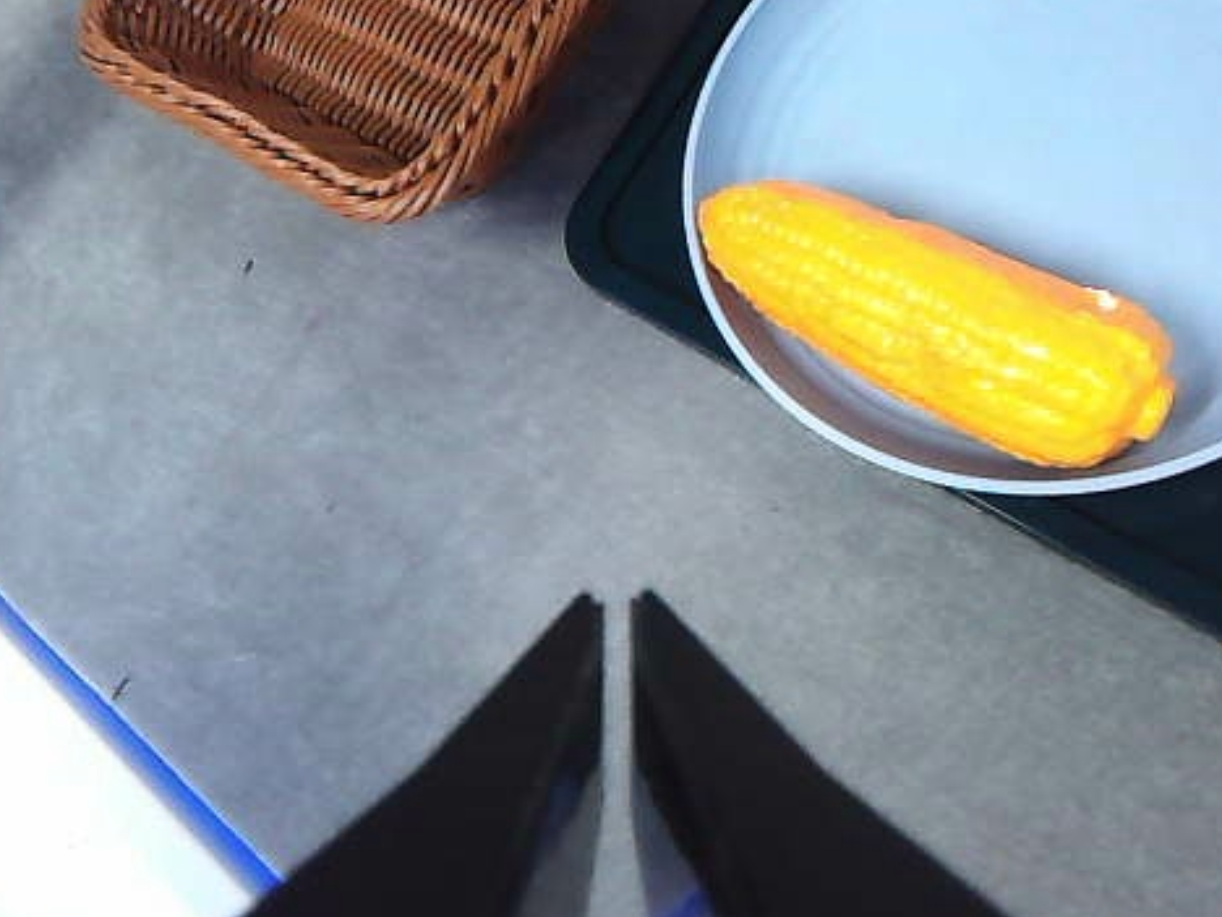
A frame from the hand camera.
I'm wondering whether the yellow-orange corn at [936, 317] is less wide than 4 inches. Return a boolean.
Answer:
True
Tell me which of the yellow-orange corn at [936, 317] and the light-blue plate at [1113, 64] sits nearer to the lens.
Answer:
The yellow-orange corn.
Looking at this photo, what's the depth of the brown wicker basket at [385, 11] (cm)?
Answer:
46 centimetres.
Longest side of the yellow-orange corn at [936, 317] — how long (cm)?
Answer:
13 centimetres.
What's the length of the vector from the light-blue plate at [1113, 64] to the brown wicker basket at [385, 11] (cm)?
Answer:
26 centimetres.
